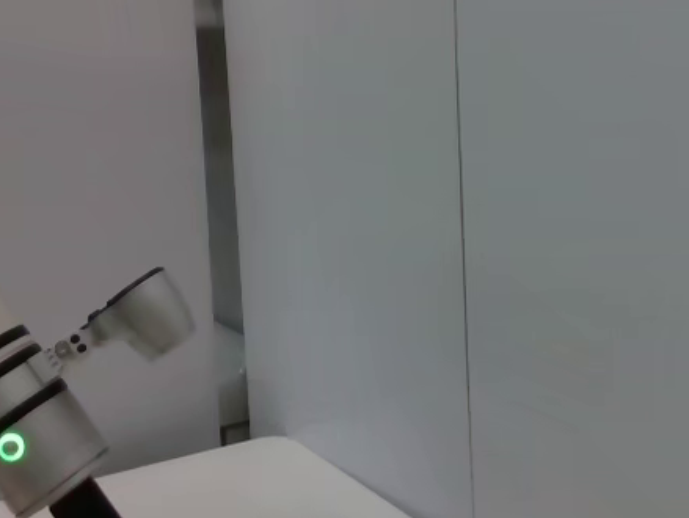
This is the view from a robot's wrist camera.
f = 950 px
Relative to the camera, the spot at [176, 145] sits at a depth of 93 cm.
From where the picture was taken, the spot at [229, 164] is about 96 cm away.
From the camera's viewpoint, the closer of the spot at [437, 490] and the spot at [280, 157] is the spot at [437, 490].
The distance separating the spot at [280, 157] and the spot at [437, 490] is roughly 33 cm.
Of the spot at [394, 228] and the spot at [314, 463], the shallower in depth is the spot at [394, 228].
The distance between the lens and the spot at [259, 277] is 93 cm.
